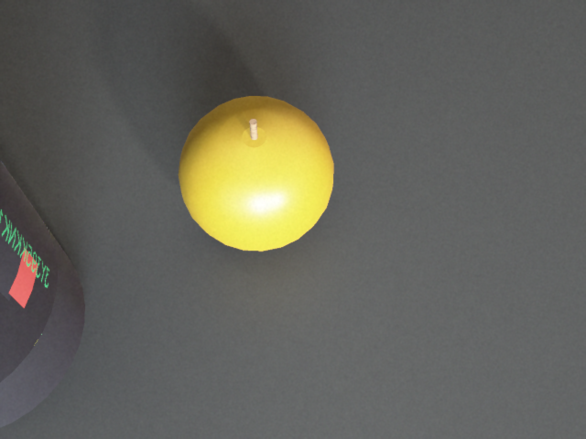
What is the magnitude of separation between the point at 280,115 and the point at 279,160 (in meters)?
0.019

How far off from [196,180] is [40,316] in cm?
7.1

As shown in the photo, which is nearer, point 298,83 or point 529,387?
point 529,387

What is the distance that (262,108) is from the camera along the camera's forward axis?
275mm

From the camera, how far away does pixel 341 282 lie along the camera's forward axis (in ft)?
0.994

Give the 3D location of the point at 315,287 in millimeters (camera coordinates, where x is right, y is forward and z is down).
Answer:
(9, 302, 27)

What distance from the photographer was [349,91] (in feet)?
1.120

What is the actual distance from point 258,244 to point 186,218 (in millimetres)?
48

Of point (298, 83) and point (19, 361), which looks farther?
point (298, 83)

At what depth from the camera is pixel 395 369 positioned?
289 mm

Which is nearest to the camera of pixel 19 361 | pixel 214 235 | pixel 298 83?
pixel 19 361

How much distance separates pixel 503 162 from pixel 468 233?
0.127ft

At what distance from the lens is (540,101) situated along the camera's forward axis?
340mm

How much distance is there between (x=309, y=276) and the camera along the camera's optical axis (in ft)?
0.997

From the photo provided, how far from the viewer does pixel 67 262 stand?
28.4cm

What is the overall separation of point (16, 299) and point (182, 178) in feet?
0.257

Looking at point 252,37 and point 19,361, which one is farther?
point 252,37

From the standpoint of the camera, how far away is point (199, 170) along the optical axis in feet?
0.886

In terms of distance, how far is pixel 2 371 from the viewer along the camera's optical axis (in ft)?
0.788

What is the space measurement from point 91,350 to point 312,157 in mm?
114

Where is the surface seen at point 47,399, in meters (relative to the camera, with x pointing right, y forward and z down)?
(-0.092, 0.282, 0.068)

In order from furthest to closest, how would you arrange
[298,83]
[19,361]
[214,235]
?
[298,83]
[214,235]
[19,361]

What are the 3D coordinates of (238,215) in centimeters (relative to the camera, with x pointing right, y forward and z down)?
(-1.9, 26.8, -0.1)
